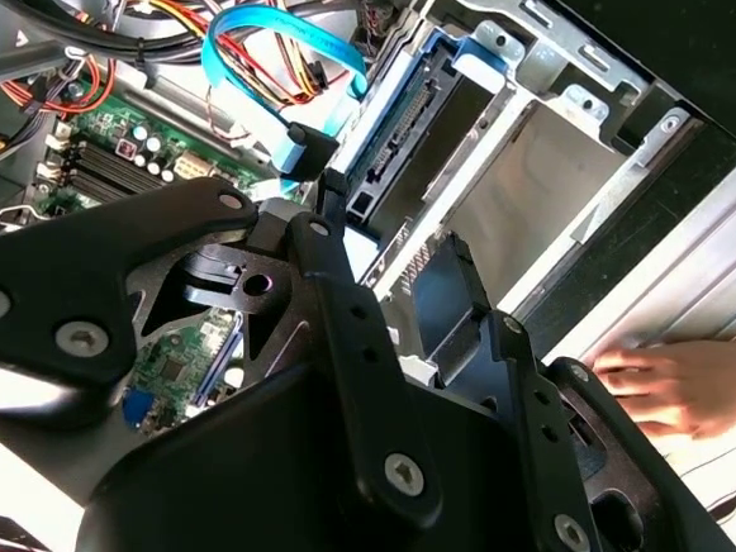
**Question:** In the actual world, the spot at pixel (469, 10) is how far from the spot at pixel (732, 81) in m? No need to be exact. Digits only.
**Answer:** 0.08

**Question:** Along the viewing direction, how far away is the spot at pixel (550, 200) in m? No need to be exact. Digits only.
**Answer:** 0.22

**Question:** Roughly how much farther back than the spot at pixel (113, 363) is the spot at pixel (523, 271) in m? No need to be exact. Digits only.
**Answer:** 0.12

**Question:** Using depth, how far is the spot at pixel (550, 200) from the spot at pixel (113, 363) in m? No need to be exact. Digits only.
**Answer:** 0.20

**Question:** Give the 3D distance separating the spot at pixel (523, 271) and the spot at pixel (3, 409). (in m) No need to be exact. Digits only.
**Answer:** 0.16

